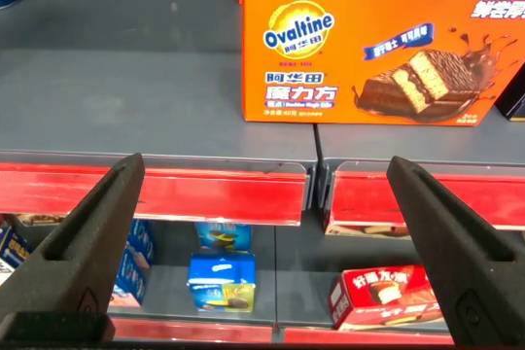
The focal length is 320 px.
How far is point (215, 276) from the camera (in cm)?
47.1
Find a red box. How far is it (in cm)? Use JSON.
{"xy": [381, 297], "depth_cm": 46.7}
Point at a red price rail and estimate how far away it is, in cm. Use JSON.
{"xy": [492, 160], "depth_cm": 22.4}
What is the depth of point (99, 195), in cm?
9.6
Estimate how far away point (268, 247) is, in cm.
63.4
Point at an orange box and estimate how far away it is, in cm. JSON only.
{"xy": [395, 61], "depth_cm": 20.9}
